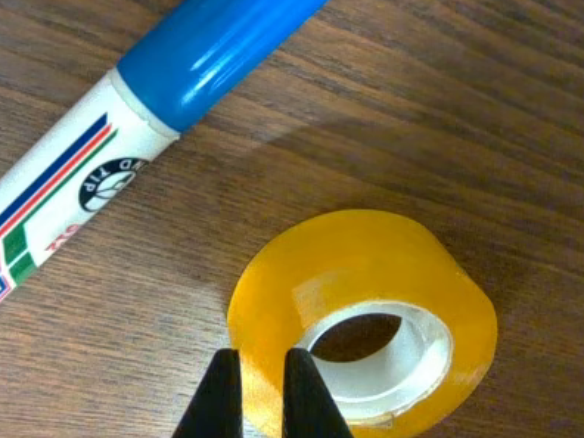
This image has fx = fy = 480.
<question>What's the 3D distance point (213, 311) to point (497, 78), in millimetres?</question>
<answer>78 mm</answer>
<question>At what distance from the camera does point (186, 149) appear, in millimetres?</question>
<answer>90 mm</answer>
<question>Work out how far point (363, 137) is from the camera's viewpoint. Give it in millimetres.</question>
<answer>96 mm</answer>
<question>What distance separates point (193, 248) from the camera, in millimetres?</question>
<answer>101 mm</answer>
<question>Would you say point (213, 311) sits under 200 mm away from the camera?</question>
<answer>yes</answer>
<question>I want to know how far point (112, 404) is from point (193, 248). Give it in millimetres.</question>
<answer>49 mm</answer>
